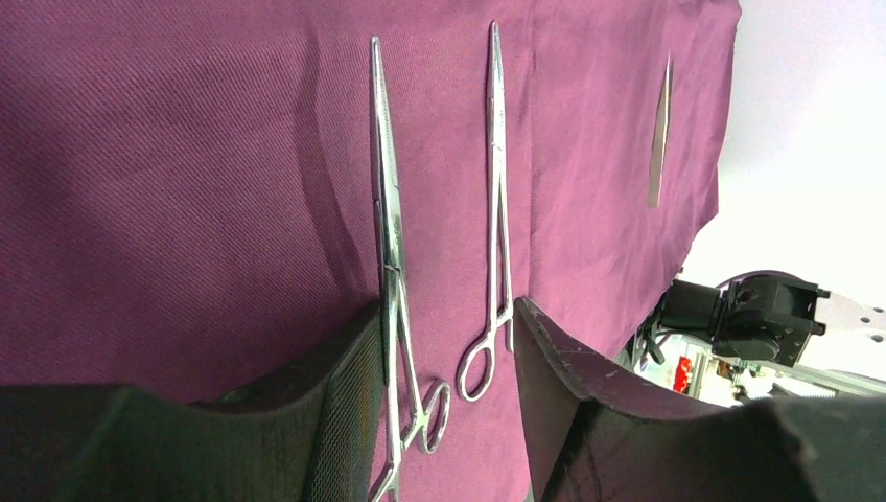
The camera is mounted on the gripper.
Question: Give me the side offset to the cloth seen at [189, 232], measured from the fingertips. Tell me briefly.
Answer: 5.5cm to the left, roughly.

